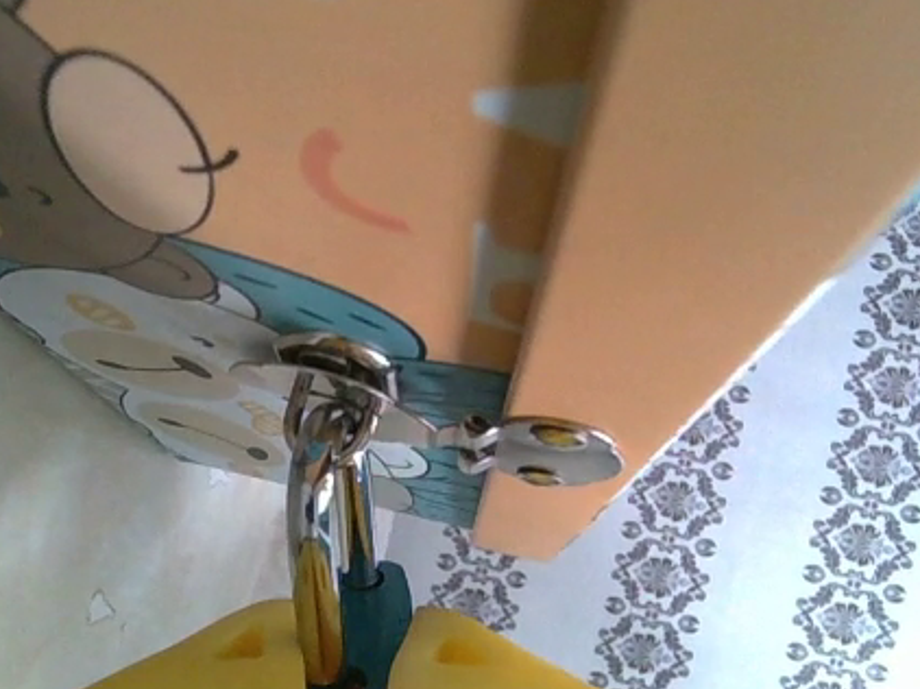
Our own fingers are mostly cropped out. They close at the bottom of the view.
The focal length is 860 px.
to point at the padlock at (369, 605) how must the gripper move in left right and up down
Roughly is fine. Use a full sentence.
To aim the arm at the padlock at (369, 605), jog it 0.00 meters to the right and 0.01 meters up.

How far is the silvery shackle at (319, 496) from the fingertips, broken down into sideways, up-down and forward-back? Roughly is fine. Use a full sentence.
The arm brings its fingertips to the silvery shackle at (319, 496) by translating the gripper 0.00 meters to the left, 0.03 meters up and 0.01 meters back.

How far from the camera would you say the padlock at (369, 605) is? Roughly is fine. Use a full sentence.
The z-distance from the camera to the padlock at (369, 605) is 0.08 meters.

